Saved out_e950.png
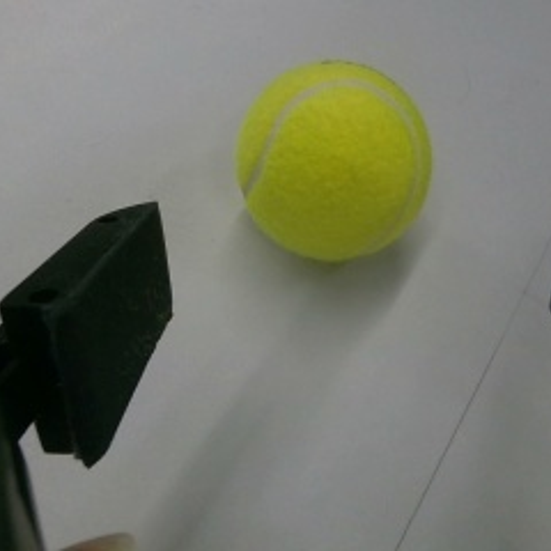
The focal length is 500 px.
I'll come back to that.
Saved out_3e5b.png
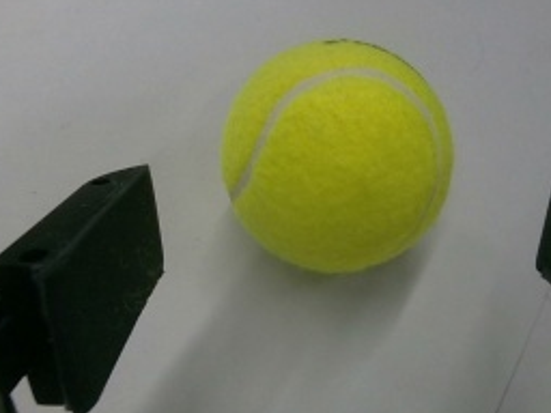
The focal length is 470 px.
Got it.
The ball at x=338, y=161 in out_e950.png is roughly 6.3 cm across.
